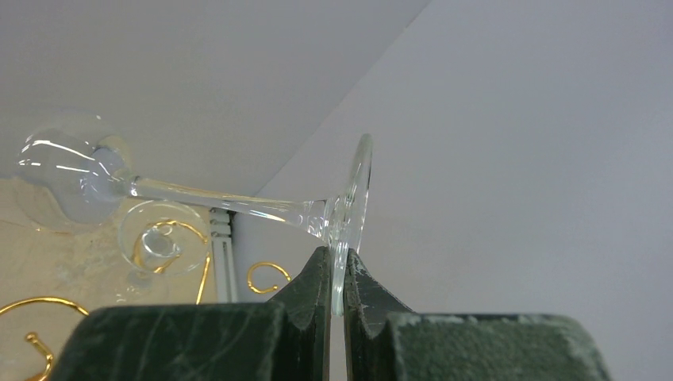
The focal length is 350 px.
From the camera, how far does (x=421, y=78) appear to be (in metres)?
0.455

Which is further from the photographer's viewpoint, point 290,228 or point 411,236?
point 290,228

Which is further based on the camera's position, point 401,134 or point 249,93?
point 249,93

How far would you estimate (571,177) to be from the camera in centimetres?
31.2

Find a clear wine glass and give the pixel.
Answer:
(238, 208)

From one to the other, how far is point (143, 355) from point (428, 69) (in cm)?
47.3

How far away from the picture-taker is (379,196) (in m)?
0.473

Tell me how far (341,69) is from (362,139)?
110 mm

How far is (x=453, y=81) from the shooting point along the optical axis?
41.9 cm

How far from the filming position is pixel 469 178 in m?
0.380

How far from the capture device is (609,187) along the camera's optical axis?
29.1 centimetres

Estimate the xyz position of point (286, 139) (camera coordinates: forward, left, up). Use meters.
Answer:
(0.617, 0.102, 0.100)

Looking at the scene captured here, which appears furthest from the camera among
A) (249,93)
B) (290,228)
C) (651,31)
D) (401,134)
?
(290,228)

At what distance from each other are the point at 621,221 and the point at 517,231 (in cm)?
8.0

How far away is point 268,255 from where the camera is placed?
2.183 ft

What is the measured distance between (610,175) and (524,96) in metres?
0.113

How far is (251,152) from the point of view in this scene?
0.625 meters

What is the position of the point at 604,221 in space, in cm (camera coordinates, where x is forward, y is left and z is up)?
(28.8, -22.1, -2.2)
